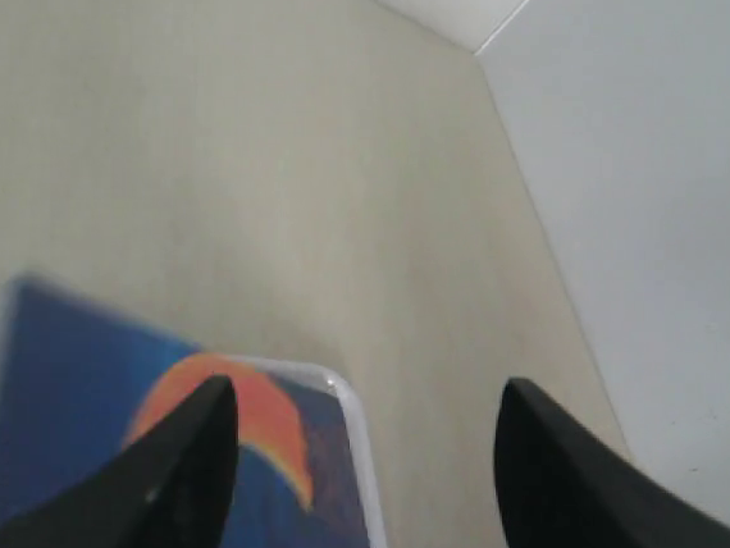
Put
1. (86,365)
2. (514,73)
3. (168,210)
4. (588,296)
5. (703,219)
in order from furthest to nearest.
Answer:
(514,73)
(588,296)
(703,219)
(168,210)
(86,365)

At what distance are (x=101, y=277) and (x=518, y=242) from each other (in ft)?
1.314

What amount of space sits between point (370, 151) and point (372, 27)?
0.198m

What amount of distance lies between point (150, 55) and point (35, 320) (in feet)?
0.747

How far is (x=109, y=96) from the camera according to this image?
1.332 ft

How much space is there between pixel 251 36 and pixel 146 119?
0.528ft

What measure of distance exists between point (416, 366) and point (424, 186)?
19.3 cm

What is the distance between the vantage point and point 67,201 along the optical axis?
350 mm

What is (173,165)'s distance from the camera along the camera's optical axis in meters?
0.408

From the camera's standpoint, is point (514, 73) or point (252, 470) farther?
point (514, 73)

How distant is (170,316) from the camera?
35.1cm

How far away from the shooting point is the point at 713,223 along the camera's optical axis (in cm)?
50.9

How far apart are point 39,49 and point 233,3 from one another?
198 millimetres

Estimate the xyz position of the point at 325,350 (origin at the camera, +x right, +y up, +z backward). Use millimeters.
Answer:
(-25, -48, -404)

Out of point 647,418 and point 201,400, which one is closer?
point 201,400

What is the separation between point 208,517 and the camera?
0.324 ft

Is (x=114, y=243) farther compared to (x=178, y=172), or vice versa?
(x=178, y=172)

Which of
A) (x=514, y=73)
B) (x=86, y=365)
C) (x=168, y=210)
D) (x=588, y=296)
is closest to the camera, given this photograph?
(x=86, y=365)

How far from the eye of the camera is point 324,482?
346 mm

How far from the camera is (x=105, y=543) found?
66 millimetres

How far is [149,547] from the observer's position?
2.85 inches

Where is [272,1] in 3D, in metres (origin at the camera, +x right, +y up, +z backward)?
(-0.086, 0.252, -0.581)

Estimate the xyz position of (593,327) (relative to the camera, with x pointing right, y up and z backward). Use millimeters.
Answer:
(212, -49, -587)
